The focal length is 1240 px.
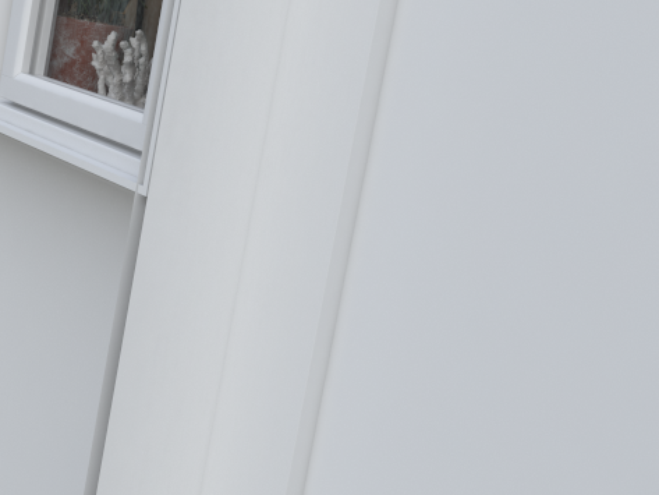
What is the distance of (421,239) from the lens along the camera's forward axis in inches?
51.1

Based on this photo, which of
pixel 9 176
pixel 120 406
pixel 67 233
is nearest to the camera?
pixel 120 406

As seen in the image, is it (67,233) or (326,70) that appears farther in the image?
(67,233)

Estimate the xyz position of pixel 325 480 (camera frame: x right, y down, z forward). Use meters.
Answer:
(0.00, 0.26, 1.41)

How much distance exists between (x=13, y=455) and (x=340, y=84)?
98 cm

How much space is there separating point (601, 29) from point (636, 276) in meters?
0.23

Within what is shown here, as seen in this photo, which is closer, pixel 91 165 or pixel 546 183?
pixel 546 183

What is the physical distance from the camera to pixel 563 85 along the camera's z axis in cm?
116

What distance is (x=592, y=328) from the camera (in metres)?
1.12

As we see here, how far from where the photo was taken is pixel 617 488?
1095mm

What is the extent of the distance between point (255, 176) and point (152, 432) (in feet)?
1.08

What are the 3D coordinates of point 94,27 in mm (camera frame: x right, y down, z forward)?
(-315, -295, 1638)

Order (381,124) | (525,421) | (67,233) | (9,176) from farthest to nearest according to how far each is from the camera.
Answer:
(9,176) → (67,233) → (381,124) → (525,421)

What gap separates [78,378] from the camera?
1.86 metres

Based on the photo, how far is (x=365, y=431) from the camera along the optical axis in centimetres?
136

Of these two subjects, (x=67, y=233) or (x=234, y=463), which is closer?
(x=234, y=463)

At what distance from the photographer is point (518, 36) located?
120 centimetres

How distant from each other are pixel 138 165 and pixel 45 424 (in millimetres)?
644

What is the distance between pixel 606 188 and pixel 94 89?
780 mm

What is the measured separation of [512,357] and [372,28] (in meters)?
0.39

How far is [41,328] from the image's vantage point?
77.4 inches

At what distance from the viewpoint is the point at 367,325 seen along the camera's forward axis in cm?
136

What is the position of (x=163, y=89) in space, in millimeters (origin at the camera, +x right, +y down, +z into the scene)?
(-187, -177, 1383)
